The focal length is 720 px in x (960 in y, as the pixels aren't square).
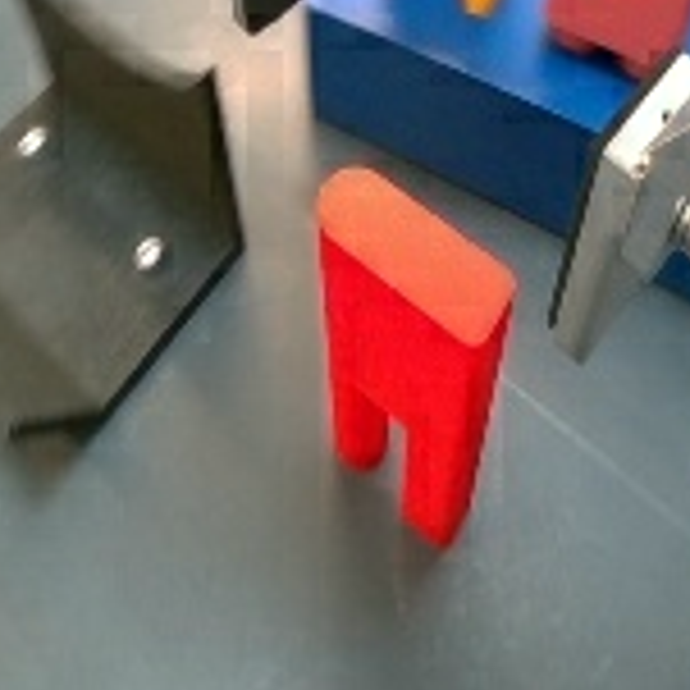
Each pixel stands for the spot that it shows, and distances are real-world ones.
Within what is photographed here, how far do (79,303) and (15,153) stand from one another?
2.91 inches

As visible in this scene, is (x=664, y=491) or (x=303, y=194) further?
(x=303, y=194)

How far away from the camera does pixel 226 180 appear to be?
0.271 meters

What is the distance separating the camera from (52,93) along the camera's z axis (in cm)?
33.2

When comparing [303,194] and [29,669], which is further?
[303,194]

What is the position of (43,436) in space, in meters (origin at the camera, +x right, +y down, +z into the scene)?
(-0.111, 0.025, 0.271)

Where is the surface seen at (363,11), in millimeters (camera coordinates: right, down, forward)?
(8, -103, 285)

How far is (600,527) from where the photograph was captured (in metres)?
0.248

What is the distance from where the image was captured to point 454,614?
24.0cm

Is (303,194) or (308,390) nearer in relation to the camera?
(308,390)

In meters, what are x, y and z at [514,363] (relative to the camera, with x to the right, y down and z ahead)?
(0.066, 0.005, 0.275)

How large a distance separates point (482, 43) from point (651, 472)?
0.453 feet

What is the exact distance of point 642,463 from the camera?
0.257m

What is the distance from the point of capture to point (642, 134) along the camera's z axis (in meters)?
0.108

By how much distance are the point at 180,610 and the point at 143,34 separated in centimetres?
22.2

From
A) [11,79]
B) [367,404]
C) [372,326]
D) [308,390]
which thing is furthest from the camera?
[11,79]

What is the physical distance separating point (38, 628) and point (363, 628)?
107mm

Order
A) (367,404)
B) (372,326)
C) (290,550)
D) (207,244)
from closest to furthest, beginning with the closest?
1. (372,326)
2. (367,404)
3. (290,550)
4. (207,244)

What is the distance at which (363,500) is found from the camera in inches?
10.09

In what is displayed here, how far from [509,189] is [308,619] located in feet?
0.500

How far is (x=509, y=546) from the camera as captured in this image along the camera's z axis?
0.248 m

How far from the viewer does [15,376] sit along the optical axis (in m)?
0.253

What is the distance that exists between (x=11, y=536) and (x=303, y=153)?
0.164 meters
